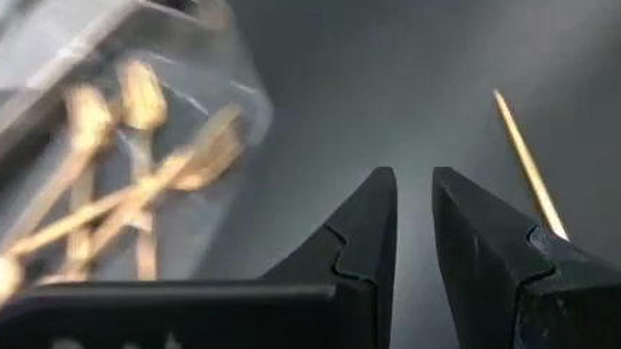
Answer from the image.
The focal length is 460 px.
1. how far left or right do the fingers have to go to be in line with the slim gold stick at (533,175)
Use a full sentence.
The left/right displacement of the slim gold stick at (533,175) relative to the tool tip is 0.096 m to the right.
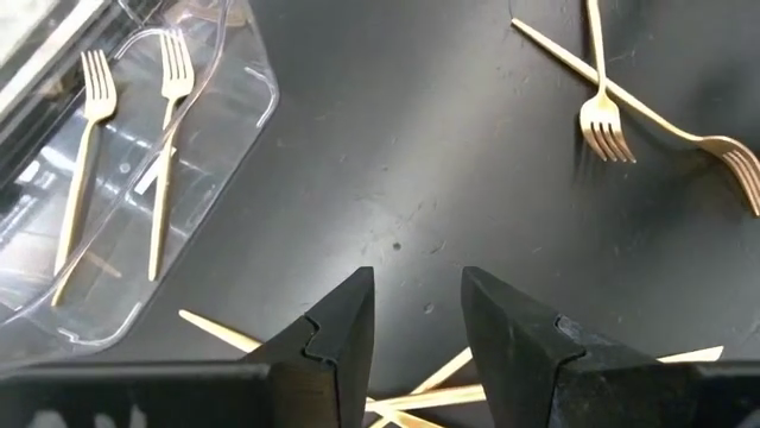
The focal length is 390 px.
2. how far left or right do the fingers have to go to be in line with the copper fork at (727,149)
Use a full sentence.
The left/right displacement of the copper fork at (727,149) relative to the tool tip is 0.216 m to the right.
